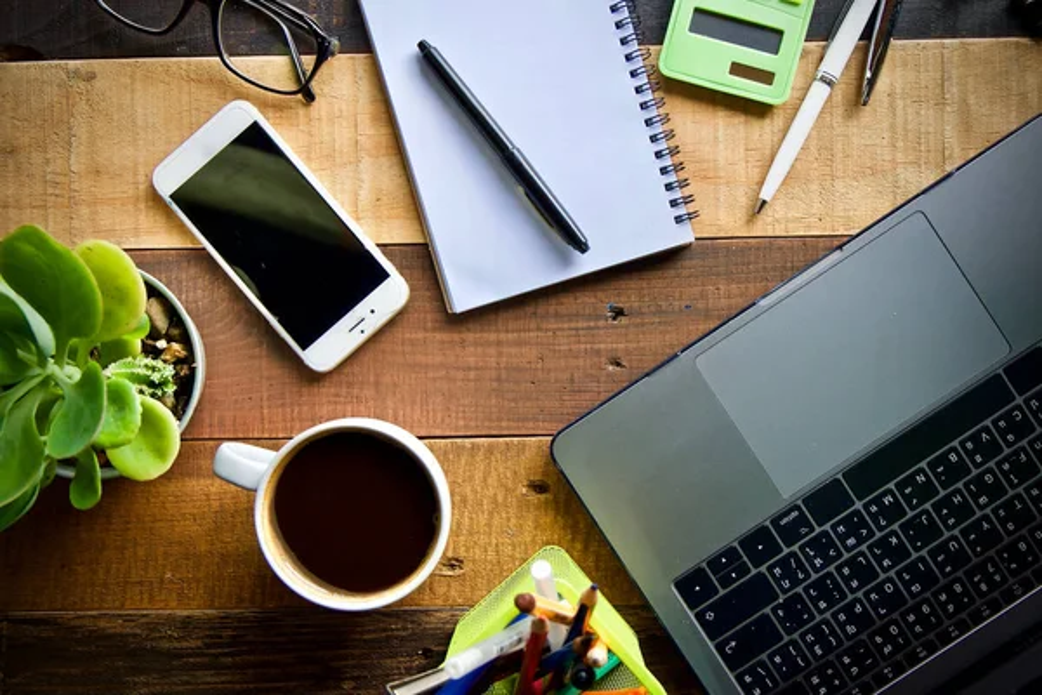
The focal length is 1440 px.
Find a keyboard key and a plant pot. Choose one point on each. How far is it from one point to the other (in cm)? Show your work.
Keyboard key: at (928, 436), depth ≈ 71.1 cm
Plant pot: at (197, 379), depth ≈ 71.7 cm
Offset across the image ≈ 36.4 cm
Depth offset = 71.7 - 71.1 = 0.6 cm
Distance = sqrt(offset across the image^2 + depth offset^2) = sqrt(36.4^2 + 0.6^2) = 36.4 cm
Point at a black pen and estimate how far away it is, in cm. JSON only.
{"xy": [507, 152], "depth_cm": 73.7}
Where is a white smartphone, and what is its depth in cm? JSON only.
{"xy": [282, 237], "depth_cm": 73.9}
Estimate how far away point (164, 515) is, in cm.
74.8
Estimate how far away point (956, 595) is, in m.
0.702
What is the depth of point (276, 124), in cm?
75.3
